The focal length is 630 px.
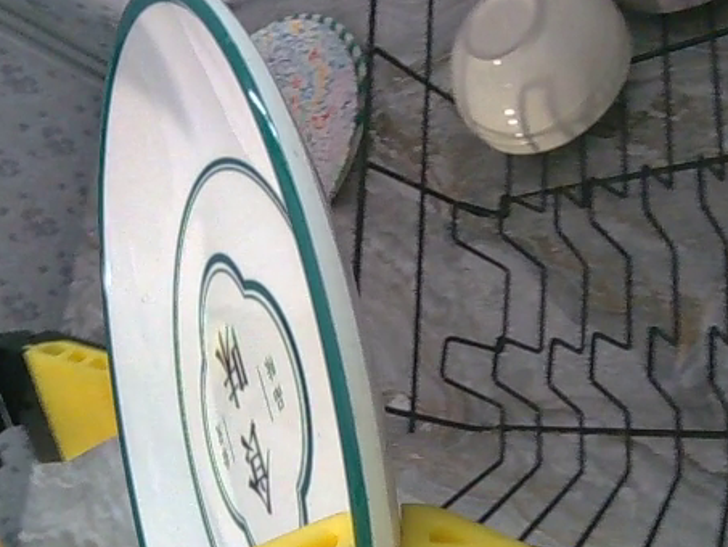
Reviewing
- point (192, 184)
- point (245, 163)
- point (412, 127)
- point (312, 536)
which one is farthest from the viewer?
point (412, 127)

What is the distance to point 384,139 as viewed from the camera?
53.2cm

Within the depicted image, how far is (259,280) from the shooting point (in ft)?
0.473

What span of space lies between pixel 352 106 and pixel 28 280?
1.749 ft

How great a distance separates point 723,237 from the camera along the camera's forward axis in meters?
0.351

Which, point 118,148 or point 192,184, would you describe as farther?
point 118,148

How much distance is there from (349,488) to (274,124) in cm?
4.7

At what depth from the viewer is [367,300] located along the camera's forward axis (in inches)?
19.65

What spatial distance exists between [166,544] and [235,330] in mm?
99

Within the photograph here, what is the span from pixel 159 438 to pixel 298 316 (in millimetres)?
119

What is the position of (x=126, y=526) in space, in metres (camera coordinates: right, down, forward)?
(-0.236, 0.251, 0.612)

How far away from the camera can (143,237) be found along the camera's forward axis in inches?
7.92

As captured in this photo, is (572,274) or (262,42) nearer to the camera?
(572,274)

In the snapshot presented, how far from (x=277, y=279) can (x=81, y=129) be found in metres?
0.865

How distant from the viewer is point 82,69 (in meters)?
0.889

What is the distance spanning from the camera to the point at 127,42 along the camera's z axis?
157mm

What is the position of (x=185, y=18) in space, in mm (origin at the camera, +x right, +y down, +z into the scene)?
(-34, -49, 123)

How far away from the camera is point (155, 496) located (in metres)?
0.219

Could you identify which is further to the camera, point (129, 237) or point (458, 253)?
point (458, 253)

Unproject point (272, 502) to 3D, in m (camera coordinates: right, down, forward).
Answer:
(-0.023, 0.057, 0.155)

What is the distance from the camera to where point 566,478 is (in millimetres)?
371

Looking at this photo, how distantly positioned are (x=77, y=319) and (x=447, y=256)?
51.9 centimetres

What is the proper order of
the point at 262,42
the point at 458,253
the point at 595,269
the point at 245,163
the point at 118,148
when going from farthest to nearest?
the point at 262,42 > the point at 458,253 > the point at 595,269 > the point at 118,148 > the point at 245,163
